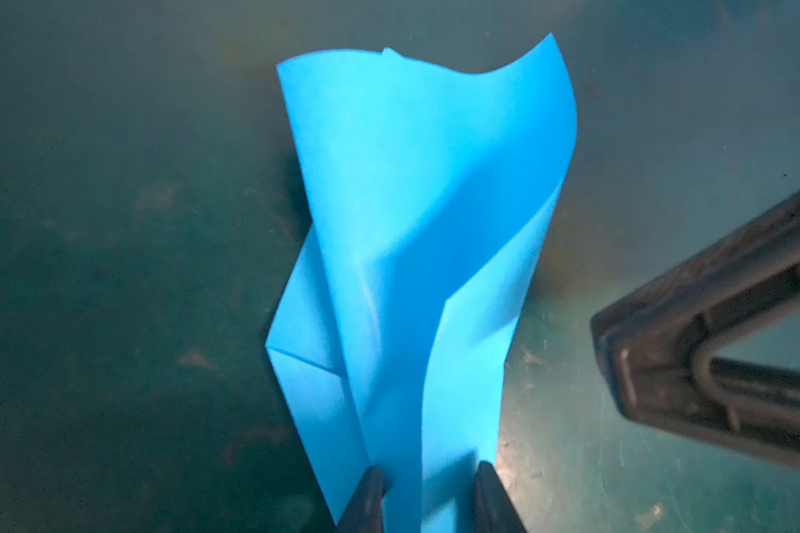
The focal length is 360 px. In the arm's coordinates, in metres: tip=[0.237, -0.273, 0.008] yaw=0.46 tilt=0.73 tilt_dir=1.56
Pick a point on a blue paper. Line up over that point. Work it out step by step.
Blue paper: pixel (435, 153)
Where the gripper would land: (427, 460)
Gap right in the picture ≈ 0.000 m
Gap up in the picture ≈ 0.077 m
Picture right, in the arm's axes = (cos(yaw), sin(yaw)) = (cos(0.46), sin(0.46)) = (0.896, 0.444)
Picture up, in the arm's axes = (-sin(yaw), cos(yaw)) = (-0.444, 0.896)
Move = gap right × picture right + gap up × picture up = 0.000 × (0.896, 0.444) + 0.077 × (-0.444, 0.896) = (-0.034, 0.069) m
Target = tip + move = (0.237, -0.273) + (-0.034, 0.069) = (0.203, -0.204) m
Distance to move = √((-0.034)² + 0.069²) = 0.077 m
Already lined up (within 0.02 m)? 0.077 ≥ 0.02, so no
